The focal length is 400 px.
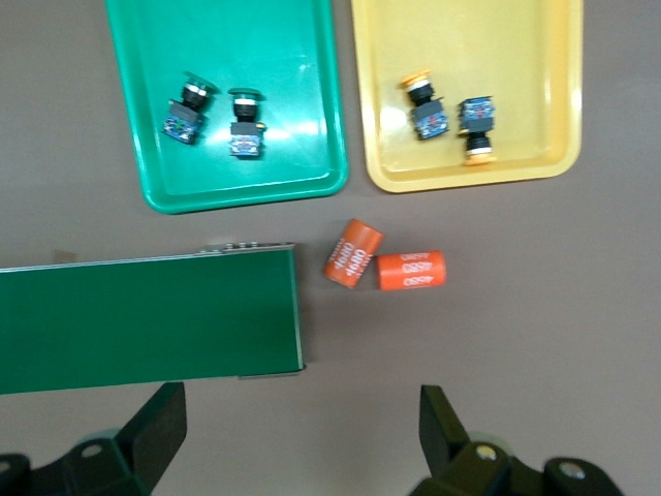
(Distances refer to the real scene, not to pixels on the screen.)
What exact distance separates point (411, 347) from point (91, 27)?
0.572 meters

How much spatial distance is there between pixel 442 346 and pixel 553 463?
0.476m

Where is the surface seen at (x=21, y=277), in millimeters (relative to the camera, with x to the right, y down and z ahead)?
(-353, 31, 448)

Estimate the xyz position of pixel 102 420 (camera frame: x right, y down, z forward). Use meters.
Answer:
(-0.326, 0.242, 0.561)

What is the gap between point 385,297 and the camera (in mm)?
545

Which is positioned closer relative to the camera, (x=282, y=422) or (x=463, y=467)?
(x=463, y=467)

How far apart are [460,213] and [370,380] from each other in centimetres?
26.2

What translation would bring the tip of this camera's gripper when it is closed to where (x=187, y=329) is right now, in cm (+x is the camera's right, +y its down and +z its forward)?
(-15.9, 3.3, 30.2)

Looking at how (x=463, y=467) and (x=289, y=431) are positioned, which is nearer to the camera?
(x=463, y=467)

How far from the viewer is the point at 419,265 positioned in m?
0.499

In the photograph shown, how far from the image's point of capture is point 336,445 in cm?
57.9

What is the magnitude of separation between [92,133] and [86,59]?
87mm

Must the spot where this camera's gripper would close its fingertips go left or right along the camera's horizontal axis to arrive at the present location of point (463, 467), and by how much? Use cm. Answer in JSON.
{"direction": "right", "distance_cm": 4.3}

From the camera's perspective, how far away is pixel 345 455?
582 mm

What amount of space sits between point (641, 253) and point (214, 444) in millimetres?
656

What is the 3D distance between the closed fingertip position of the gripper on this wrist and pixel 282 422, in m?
0.451

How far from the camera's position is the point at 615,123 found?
510mm

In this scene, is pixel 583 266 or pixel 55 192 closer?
pixel 55 192

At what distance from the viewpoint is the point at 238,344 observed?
472 millimetres

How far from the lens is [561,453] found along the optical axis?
593 mm

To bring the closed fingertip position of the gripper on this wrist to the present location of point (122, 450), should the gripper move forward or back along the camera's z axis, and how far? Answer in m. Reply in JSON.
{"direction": "back", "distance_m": 0.052}

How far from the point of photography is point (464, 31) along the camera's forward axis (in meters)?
0.485

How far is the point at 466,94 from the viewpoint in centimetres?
49.9

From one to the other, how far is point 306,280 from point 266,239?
0.076 metres

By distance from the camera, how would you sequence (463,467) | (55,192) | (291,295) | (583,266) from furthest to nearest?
1. (583,266)
2. (55,192)
3. (291,295)
4. (463,467)

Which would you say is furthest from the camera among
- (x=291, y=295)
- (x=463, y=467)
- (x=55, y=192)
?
(x=55, y=192)

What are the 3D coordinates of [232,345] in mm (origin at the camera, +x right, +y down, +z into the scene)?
(-118, 113, 472)
